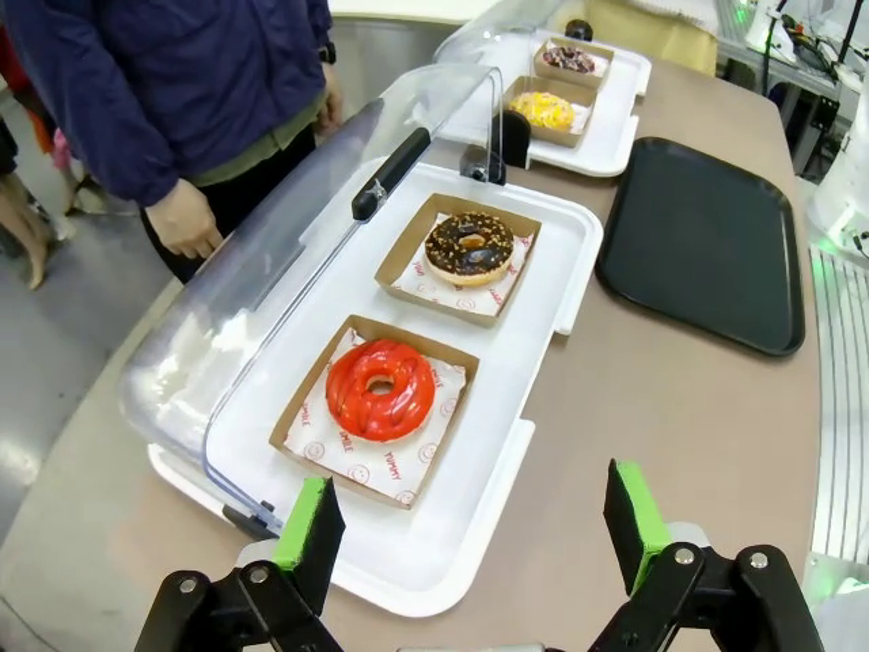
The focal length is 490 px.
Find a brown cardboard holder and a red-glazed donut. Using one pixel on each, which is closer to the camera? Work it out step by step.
Brown cardboard holder: pixel (421, 224), depth ~ 53.0 cm
Red-glazed donut: pixel (375, 417), depth ~ 39.1 cm
Comparison: 39.1 < 53.0
Closer: red-glazed donut
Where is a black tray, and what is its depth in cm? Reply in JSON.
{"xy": [698, 250], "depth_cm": 53.5}
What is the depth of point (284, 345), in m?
0.467
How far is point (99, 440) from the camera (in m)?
0.655
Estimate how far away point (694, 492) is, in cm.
38.3
